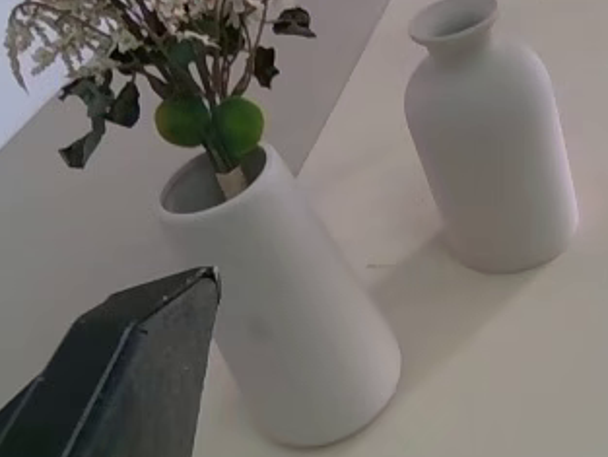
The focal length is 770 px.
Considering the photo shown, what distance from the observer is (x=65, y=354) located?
77mm

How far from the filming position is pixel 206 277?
0.329 ft

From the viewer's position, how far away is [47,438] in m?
0.07

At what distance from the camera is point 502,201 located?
382mm

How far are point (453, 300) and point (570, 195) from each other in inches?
3.37

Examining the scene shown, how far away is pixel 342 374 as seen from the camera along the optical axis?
35.0cm

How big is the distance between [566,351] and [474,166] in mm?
100

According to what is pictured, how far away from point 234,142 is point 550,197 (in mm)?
170

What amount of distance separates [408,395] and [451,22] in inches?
7.25

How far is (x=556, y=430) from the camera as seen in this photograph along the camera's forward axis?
0.32 metres

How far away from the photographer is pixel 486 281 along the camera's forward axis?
0.41 metres

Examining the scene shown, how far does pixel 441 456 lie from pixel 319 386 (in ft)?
0.21

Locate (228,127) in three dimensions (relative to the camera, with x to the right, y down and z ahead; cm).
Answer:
(-3.0, -4.1, 32.1)

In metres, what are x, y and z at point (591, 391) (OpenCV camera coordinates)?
(0.129, 0.074, 0.331)

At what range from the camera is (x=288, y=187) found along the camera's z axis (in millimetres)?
320

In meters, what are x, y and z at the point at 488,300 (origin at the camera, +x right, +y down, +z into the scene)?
(0.098, 0.038, 0.400)

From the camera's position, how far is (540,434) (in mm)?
325
